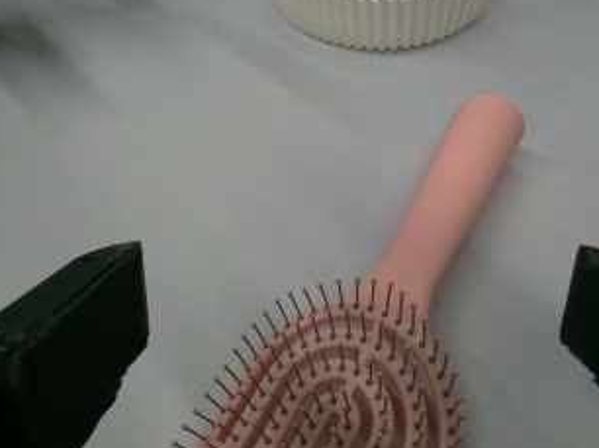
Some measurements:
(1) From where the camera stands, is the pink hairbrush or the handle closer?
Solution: the pink hairbrush
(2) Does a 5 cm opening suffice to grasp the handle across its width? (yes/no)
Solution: yes
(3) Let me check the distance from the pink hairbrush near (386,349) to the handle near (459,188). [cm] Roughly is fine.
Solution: 6 cm
